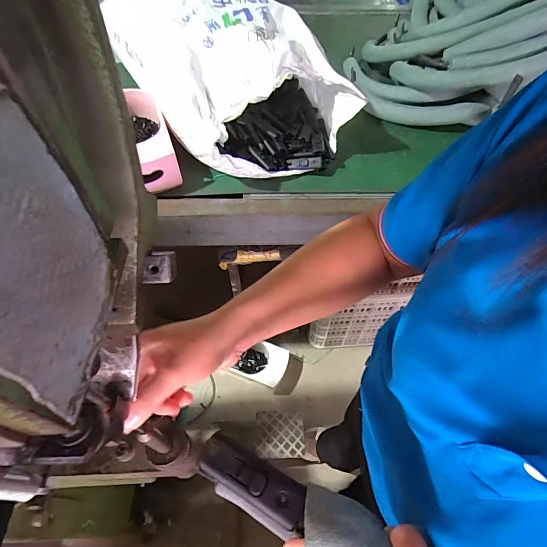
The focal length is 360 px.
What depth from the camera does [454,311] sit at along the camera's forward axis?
9.00 inches

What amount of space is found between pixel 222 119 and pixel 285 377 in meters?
0.95

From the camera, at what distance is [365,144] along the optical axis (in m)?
0.95

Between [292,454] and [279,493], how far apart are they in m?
0.96

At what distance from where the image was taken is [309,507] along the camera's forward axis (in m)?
0.24

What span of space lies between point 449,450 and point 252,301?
192 mm

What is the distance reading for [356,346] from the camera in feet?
4.59

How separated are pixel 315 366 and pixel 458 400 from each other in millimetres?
1204

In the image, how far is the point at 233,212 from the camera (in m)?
0.74

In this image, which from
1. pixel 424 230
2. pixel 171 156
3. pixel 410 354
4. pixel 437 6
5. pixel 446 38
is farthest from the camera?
pixel 437 6

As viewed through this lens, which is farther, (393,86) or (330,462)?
(330,462)

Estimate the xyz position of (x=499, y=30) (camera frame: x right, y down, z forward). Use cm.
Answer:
(53.3, -57.2, 80.3)

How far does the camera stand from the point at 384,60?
1094 mm

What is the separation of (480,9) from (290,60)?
53.9cm

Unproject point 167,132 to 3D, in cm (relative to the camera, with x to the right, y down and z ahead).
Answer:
(-22.3, -29.8, 75.1)

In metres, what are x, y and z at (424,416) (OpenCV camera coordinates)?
(0.104, 0.098, 0.246)

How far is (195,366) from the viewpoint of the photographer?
306 mm

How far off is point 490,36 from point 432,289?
2.954 feet

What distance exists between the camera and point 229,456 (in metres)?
0.26

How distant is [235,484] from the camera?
258 millimetres

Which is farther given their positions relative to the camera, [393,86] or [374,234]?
[393,86]

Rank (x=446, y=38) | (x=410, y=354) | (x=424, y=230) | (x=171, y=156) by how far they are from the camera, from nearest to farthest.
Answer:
1. (x=410, y=354)
2. (x=424, y=230)
3. (x=171, y=156)
4. (x=446, y=38)
